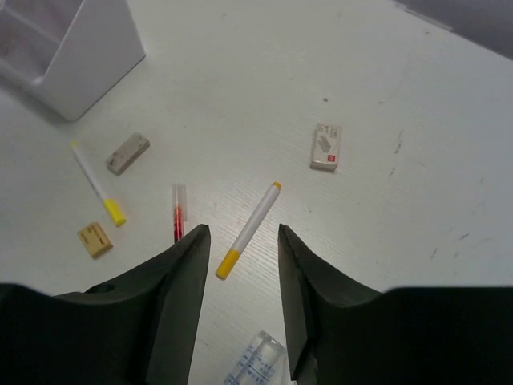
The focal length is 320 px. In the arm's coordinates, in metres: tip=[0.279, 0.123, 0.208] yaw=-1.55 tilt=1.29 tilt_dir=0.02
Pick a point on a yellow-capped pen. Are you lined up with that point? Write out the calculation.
Yellow-capped pen: at (268, 200)
Where the gripper would land if lowered straight down: (248, 286)
Offset right in the picture ≈ 0.021 m
Offset up in the picture ≈ 0.095 m
Picture right, in the arm's axes = (cos(yaw), sin(yaw)) = (cos(-1.55), sin(-1.55)) = (0.021, -1.000)
Picture up, in the arm's axes = (-sin(yaw), cos(yaw)) = (1.000, 0.021)
Move = offset right * picture right + offset up * picture up = 0.021 * (0.021, -1.000) + 0.095 * (1.000, 0.021) = (0.095, -0.019) m
Target = tip + move = (0.279, 0.123) + (0.095, -0.019) = (0.374, 0.104) m
Distance to move = sqrt(0.095^2 + (-0.019)^2) = 0.097 m
Lined up (within 0.02 m)? 0.097 >= 0.02, so no
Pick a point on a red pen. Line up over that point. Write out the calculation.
Red pen: at (179, 188)
Where the gripper would land if lowered straight down: (248, 286)
Offset right in the picture ≈ -0.083 m
Offset up in the picture ≈ 0.110 m
Picture right, in the arm's axes = (cos(yaw), sin(yaw)) = (cos(-1.55), sin(-1.55)) = (0.021, -1.000)
Picture up, in the arm's axes = (-sin(yaw), cos(yaw)) = (1.000, 0.021)
Move = offset right * picture right + offset up * picture up = -0.083 * (0.021, -1.000) + 0.110 * (1.000, 0.021) = (0.108, 0.085) m
Target = tip + move = (0.279, 0.123) + (0.108, 0.085) = (0.387, 0.208) m
Distance to move = sqrt(0.108^2 + 0.085^2) = 0.137 m
Already lined up (within 0.02 m)? 0.137 >= 0.02, so no
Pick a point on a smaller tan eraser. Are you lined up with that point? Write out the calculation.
Smaller tan eraser: at (136, 144)
Where the gripper would land if lowered straight down: (248, 286)
Offset right in the picture ≈ -0.137 m
Offset up in the picture ≈ 0.161 m
Picture right, in the arm's axes = (cos(yaw), sin(yaw)) = (cos(-1.55), sin(-1.55)) = (0.021, -1.000)
Picture up, in the arm's axes = (-sin(yaw), cos(yaw)) = (1.000, 0.021)
Move = offset right * picture right + offset up * picture up = -0.137 * (0.021, -1.000) + 0.161 * (1.000, 0.021) = (0.158, 0.140) m
Target = tip + move = (0.279, 0.123) + (0.158, 0.140) = (0.437, 0.263) m
Distance to move = sqrt(0.158^2 + 0.140^2) = 0.211 m
Lined up (within 0.02 m)? 0.211 >= 0.02, so no
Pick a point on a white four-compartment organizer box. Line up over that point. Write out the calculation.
White four-compartment organizer box: at (66, 50)
Where the gripper would land if lowered straight down: (248, 286)
Offset right in the picture ≈ -0.197 m
Offset up in the picture ≈ 0.230 m
Picture right, in the arm's axes = (cos(yaw), sin(yaw)) = (cos(-1.55), sin(-1.55)) = (0.021, -1.000)
Picture up, in the arm's axes = (-sin(yaw), cos(yaw)) = (1.000, 0.021)
Move = offset right * picture right + offset up * picture up = -0.197 * (0.021, -1.000) + 0.230 * (1.000, 0.021) = (0.226, 0.202) m
Target = tip + move = (0.279, 0.123) + (0.226, 0.202) = (0.505, 0.325) m
Distance to move = sqrt(0.226^2 + 0.202^2) = 0.303 m
Already lined up (within 0.02 m)? 0.303 >= 0.02, so no
